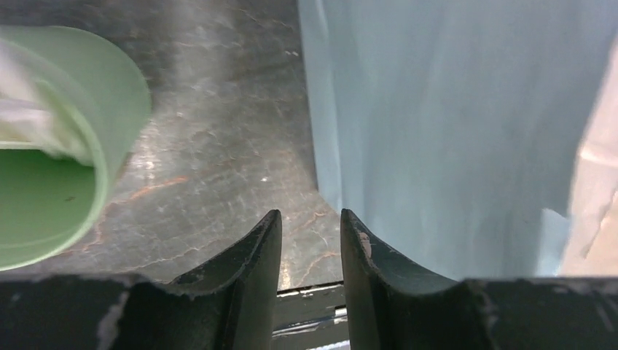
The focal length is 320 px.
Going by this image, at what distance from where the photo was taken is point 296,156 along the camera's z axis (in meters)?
0.344

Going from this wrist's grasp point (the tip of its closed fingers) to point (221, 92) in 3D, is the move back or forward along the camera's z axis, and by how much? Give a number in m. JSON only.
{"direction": "forward", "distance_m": 0.144}

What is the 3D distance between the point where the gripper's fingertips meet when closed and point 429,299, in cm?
10.9

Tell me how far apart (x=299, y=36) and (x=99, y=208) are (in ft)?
0.740

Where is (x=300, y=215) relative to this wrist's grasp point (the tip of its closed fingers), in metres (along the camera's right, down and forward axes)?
(-0.014, 0.028, 0.228)

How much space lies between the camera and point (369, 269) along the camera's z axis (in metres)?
0.079

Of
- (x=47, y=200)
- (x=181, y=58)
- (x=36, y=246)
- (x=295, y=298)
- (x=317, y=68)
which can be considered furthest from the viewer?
(x=295, y=298)

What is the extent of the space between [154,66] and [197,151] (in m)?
0.083

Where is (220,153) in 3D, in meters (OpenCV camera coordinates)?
(-0.094, -0.023, 0.316)

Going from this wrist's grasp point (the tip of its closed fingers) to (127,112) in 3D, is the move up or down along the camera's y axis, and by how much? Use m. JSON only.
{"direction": "up", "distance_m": 0.059}

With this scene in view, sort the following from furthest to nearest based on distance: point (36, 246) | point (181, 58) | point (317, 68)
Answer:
1. point (317, 68)
2. point (181, 58)
3. point (36, 246)

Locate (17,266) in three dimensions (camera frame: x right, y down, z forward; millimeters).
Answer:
(-138, 42, 146)

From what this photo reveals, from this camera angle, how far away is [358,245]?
9.8 cm

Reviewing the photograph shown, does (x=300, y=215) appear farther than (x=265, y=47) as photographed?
Yes

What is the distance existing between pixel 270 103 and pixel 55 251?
0.693ft

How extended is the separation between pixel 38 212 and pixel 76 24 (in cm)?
15.0

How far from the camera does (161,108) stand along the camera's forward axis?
0.923 feet

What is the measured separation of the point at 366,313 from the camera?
0.076 metres

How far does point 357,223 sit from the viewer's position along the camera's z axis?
4.74 inches

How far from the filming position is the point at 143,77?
0.267 meters

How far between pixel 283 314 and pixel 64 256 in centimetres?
26.2

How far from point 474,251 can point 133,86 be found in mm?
253

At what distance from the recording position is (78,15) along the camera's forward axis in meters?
0.237

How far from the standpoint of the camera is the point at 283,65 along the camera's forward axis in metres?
0.301

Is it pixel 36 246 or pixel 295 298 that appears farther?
pixel 295 298

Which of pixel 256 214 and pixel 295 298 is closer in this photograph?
pixel 256 214

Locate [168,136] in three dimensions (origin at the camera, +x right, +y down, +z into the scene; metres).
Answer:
(-0.136, -0.037, 0.293)
